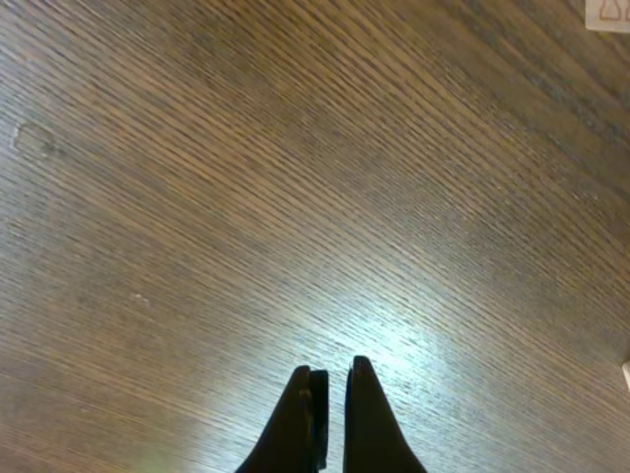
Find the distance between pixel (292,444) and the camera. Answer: Looks like 6.4 centimeters.
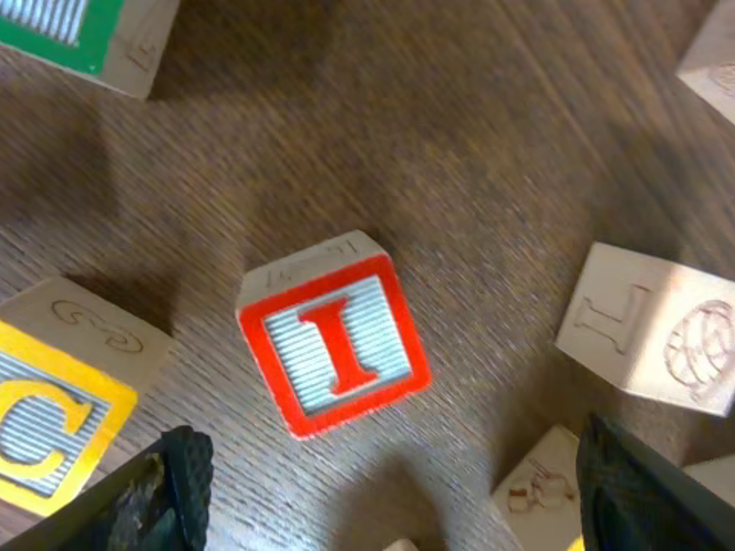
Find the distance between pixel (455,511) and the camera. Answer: Looks like 14.6 centimeters.
